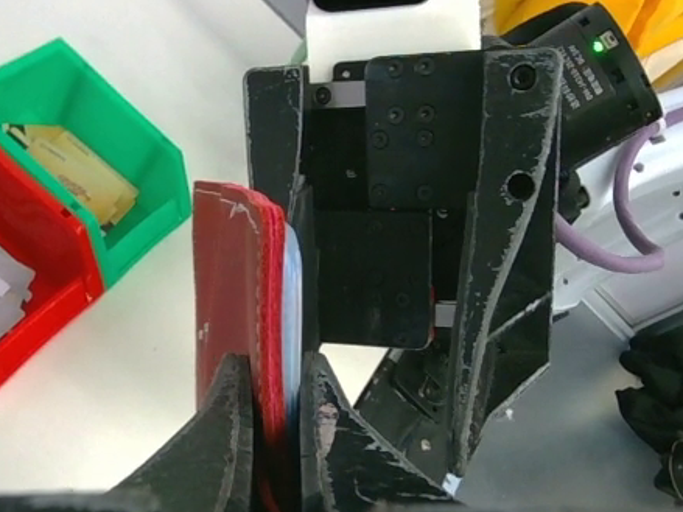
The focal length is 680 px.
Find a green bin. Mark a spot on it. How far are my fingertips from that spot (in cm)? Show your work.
Where the fingertips would meet: at (280, 360), depth ~ 14.9 cm
Green bin: at (47, 87), depth ~ 56.9 cm
Ahead = object depth - fingertip depth = 56.9 - 14.9 = 42.0 cm
Right of the fingertips ~ -20.3 cm
Down from the fingertips ~ -17.8 cm
Straight-line distance = sqrt(ahead**2 + right**2 + down**2) = sqrt(42.0**2 + (-20.3)**2 + (-17.8)**2) = 49.9 cm
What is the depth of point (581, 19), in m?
0.275
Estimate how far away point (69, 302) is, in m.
0.498
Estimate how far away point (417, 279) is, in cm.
23.1
